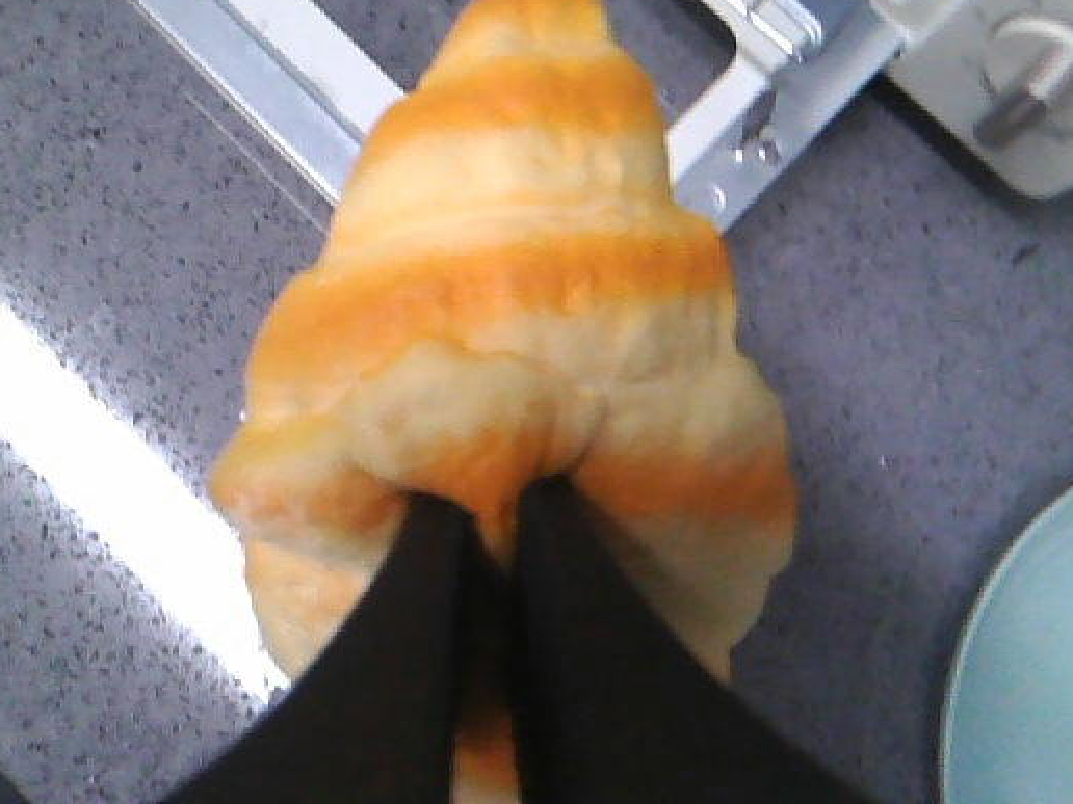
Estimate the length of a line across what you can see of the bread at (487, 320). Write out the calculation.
Actual size ≈ 5.9 cm
Edges: (267, 320), (735, 322)
Apparent size = √((735 - 267)² + (322 - 320)²) = 468 px
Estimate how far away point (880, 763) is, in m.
0.310
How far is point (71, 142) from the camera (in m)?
0.330
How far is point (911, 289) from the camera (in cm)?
34.4
